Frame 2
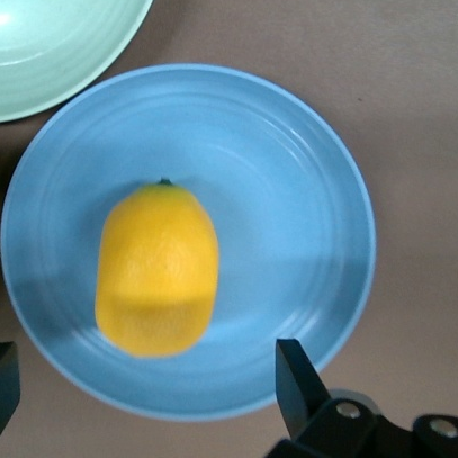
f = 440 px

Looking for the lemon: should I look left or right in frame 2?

left

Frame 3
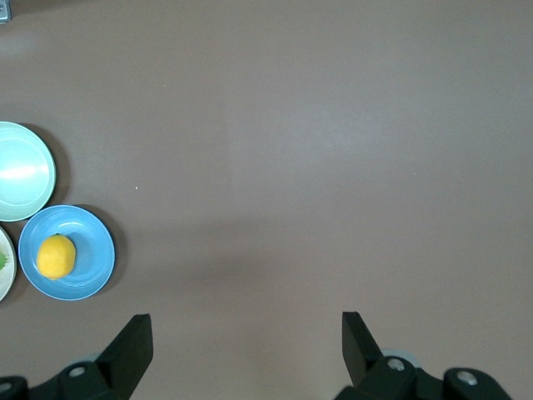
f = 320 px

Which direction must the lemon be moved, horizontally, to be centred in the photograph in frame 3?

right

